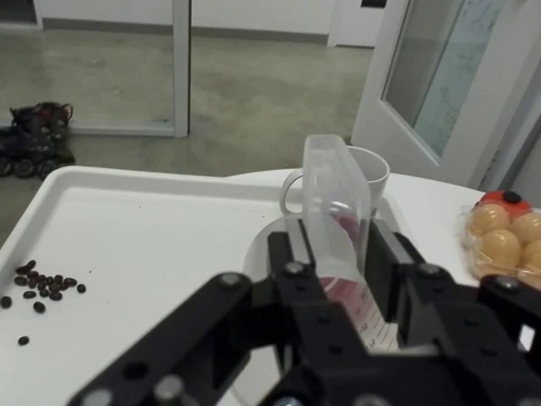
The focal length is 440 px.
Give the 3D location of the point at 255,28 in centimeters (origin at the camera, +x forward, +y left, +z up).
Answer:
(341.5, 12.1, 137.3)

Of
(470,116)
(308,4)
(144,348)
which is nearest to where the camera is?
(144,348)

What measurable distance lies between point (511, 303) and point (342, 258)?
60 mm

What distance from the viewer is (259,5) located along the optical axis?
10.879 feet

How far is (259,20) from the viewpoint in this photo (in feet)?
11.118

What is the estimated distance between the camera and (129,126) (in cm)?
208.6

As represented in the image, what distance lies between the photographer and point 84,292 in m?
0.431

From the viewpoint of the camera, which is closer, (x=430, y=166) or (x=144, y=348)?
(x=144, y=348)

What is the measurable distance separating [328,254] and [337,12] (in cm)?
364.3

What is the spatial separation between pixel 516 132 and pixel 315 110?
154.0 cm

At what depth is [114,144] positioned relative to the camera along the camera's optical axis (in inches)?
79.95

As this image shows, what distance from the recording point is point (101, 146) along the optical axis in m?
2.009

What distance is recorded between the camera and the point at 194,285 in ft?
1.486

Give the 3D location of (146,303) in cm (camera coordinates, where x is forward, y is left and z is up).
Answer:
(42.9, 12.4, -9.9)

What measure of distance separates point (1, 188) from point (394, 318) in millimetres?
1898

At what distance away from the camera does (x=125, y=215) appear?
52.9 cm

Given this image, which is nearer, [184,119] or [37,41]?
[184,119]
